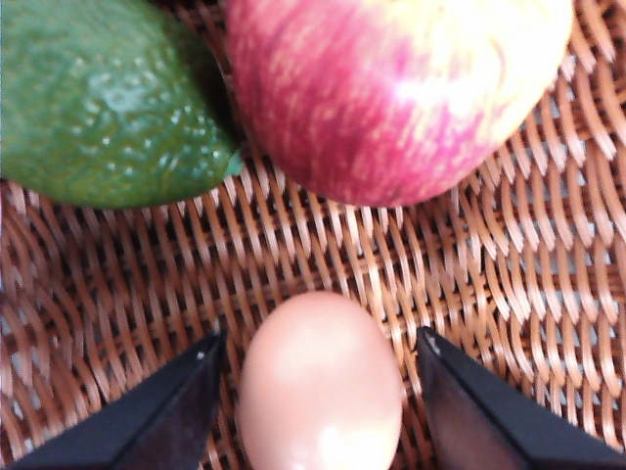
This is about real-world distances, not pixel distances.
(1) distance pixel (331, 271) and pixel (450, 39)
Tell me briefly.
Solution: I get 87 mm.
(2) How far into the scene is pixel (587, 305), counting from the camera? Tell me briefly.
Solution: Depth: 124 mm.
(3) Now determine: pixel (277, 57) or pixel (184, 152), which is farther from the camera? Tell me briefly.
Solution: Probably pixel (184, 152).
